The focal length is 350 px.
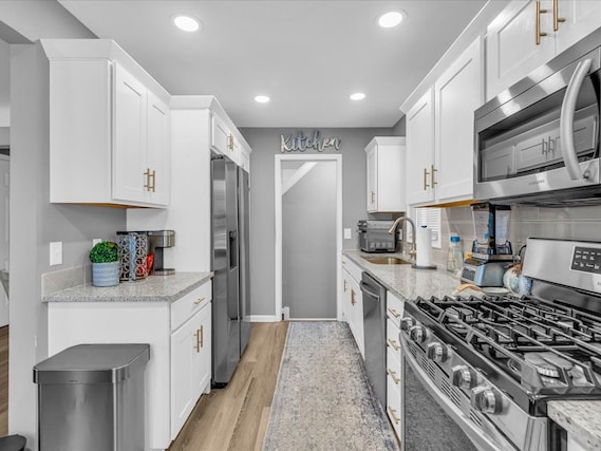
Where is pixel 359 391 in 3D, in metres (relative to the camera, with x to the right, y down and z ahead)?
(0.44, 1.22, 2.53)

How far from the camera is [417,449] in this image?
1.19 metres

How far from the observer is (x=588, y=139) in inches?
36.1

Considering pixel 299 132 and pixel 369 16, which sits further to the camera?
pixel 299 132

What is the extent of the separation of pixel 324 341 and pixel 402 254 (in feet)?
4.19

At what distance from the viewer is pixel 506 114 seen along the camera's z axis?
1300 millimetres

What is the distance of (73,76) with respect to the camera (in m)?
1.85

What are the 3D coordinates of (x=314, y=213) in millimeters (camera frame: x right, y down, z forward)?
(191, -159, 4751)

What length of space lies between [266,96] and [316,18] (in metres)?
1.31

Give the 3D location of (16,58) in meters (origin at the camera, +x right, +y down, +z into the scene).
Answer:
(-1.47, -0.87, 1.84)

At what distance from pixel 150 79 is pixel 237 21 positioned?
2.16 feet

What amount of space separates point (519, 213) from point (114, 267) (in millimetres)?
2291

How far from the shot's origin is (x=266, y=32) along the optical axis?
7.32 ft

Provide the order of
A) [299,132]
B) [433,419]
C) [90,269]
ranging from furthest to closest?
[299,132], [90,269], [433,419]

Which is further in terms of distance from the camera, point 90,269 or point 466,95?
point 90,269

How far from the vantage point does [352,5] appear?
197 cm

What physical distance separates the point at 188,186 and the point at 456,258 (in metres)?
2.02

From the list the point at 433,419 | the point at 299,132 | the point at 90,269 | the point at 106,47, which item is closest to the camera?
the point at 433,419

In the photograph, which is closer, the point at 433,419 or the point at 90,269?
the point at 433,419

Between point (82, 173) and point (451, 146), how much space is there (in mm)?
1999

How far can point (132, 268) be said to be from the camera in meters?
2.25

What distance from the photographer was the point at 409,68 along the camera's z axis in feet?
8.99

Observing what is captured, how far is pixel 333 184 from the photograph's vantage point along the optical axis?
15.7 feet
